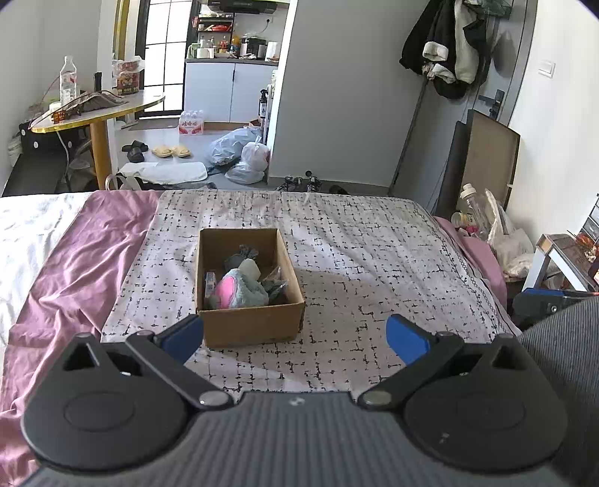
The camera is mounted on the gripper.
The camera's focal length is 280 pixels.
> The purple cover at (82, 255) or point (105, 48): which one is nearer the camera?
The purple cover at (82, 255).
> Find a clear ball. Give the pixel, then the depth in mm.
No clear ball in this image.
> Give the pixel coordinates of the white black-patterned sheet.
(374, 240)
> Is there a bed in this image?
Yes.
